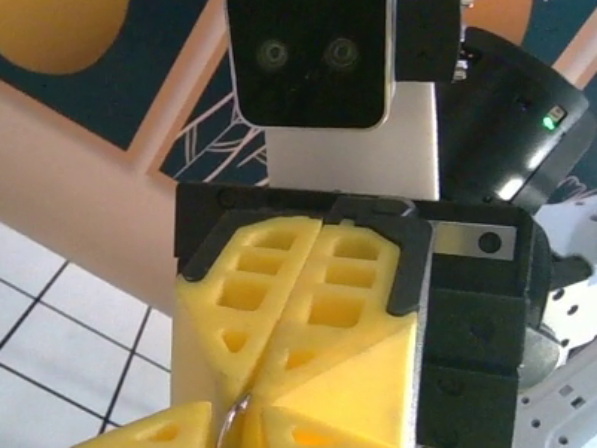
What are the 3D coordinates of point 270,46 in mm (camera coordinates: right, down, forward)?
(-8, -46, 154)

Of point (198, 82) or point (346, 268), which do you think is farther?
point (198, 82)

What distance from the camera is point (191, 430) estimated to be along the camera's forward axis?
8.0 centimetres

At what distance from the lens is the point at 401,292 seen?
121mm

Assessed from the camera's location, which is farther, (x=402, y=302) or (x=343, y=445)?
(x=402, y=302)

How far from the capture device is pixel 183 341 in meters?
0.115

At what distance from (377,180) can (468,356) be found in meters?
0.056

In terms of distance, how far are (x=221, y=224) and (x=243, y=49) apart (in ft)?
0.154

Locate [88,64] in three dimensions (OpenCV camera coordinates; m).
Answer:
(-0.231, -0.176, 0.625)

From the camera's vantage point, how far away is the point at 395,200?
6.19 inches

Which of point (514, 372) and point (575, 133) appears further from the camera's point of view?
point (575, 133)

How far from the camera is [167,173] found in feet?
2.200

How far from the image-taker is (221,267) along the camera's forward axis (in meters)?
0.129

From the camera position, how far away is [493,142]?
224 mm

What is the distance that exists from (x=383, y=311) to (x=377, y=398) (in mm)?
16

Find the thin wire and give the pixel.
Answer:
(227, 420)

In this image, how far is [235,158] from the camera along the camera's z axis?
0.671m

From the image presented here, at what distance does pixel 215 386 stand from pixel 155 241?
61.6 cm
